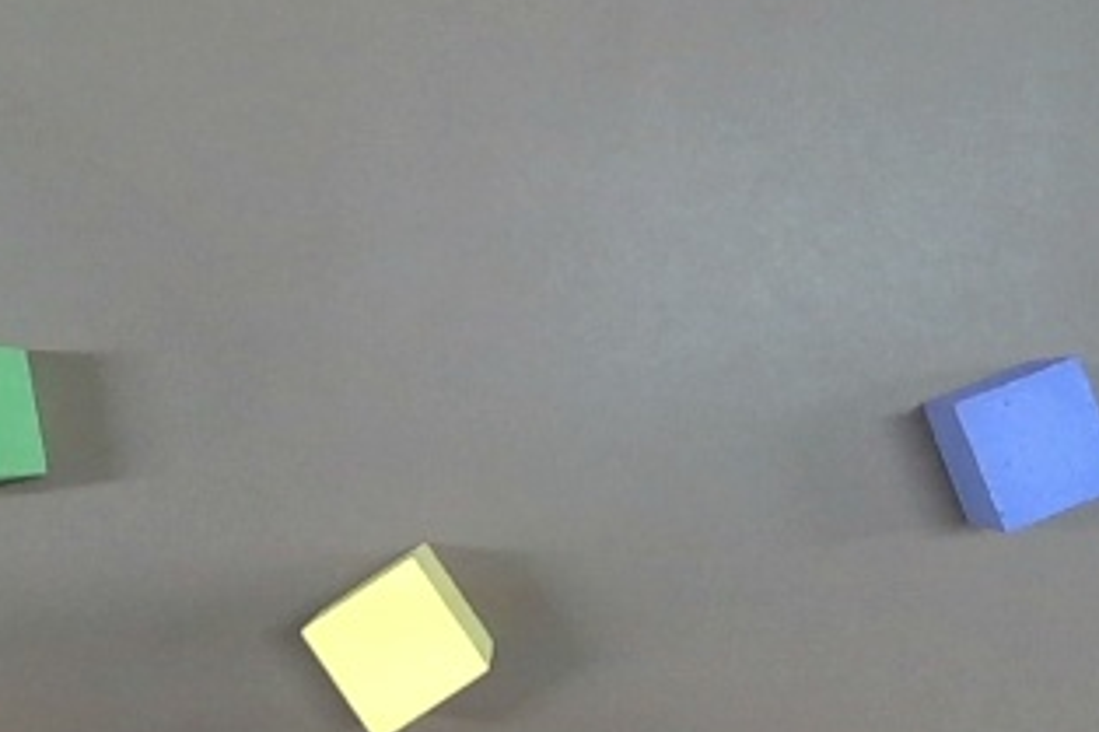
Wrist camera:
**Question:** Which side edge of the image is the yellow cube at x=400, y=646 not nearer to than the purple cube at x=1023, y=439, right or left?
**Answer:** right

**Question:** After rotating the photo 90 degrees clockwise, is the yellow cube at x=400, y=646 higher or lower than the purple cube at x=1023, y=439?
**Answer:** higher

